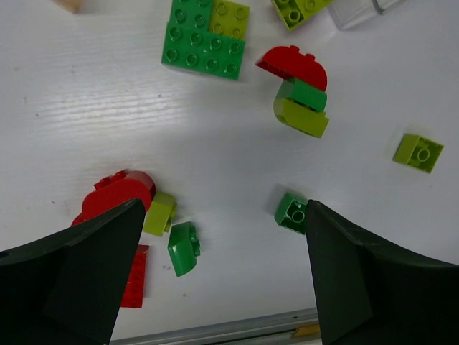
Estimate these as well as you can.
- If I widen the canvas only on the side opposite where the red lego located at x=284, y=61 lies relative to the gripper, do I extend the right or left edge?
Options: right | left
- left
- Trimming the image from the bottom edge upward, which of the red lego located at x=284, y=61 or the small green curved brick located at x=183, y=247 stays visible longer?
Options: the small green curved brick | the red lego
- the red lego
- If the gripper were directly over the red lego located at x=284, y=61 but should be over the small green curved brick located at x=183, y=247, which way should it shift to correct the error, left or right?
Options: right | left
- left
